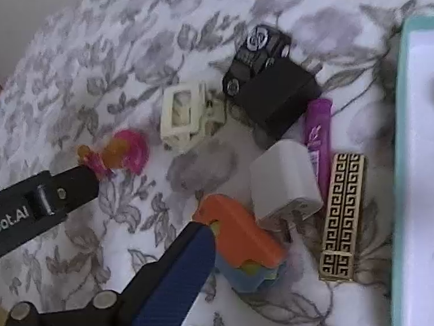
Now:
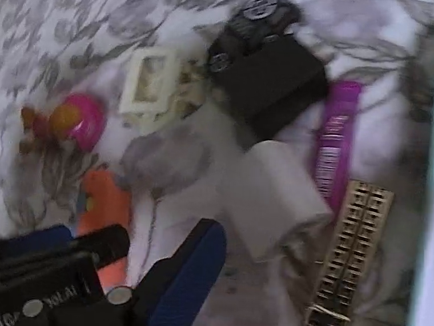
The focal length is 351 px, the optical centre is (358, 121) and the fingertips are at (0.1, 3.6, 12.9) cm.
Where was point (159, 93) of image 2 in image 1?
[190, 118]
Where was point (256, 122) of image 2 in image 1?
[269, 125]
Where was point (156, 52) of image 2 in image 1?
[183, 88]
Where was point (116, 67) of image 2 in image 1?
[150, 106]
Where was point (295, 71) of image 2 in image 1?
[290, 82]
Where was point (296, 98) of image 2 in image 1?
[295, 104]
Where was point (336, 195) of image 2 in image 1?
[332, 168]
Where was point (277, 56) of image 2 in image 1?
[274, 75]
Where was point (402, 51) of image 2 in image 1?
[373, 52]
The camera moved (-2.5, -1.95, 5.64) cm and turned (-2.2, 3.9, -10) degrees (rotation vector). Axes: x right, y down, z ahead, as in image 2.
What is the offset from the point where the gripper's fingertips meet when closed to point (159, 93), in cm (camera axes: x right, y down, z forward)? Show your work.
In image 1: (190, 118)
Lens distortion: noticeable, but triangulation still works here
Without the rotation = (190, 118) rotated by (2.2, -3.9, 10) degrees = (164, 72)
Disparity in y = 72 - 93 = -21 px
Pixels from centre = 72 - 121 = -49 px
Depth = (focal length * move down - pixels from centre * move ahead) / disparity = (351 * (-1.95) - (-49) * 5.64) / (-21) = (-684.45 - (-276.36)) / (-21) = -408.09 / (-21) = 19.4 cm
Right of the camera ≈ -12.5 cm
Down from the camera ≈ -1.7 cm
Offset = (right, down, depth) - fingertips = (-12.5, -1.7, 19.4) - (0.1, 3.6, 12.9) = (-12.6, -5.3, 6.5) cm
Between the fingers? no
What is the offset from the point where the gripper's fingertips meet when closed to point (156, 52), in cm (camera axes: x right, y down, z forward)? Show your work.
In image 1: (183, 88)
Lens distortion: too large to triangulate
Estimated depth ≈ 20.4 cm
Right of the camera ≈ -13.5 cm
Down from the camera ≈ -4.6 cm
Offset = (right, down, depth) - fingertips = (-13.5, -4.6, 20.4) - (0.1, 3.6, 12.9) = (-13.6, -8.2, 7.5) cm
Between the fingers? no
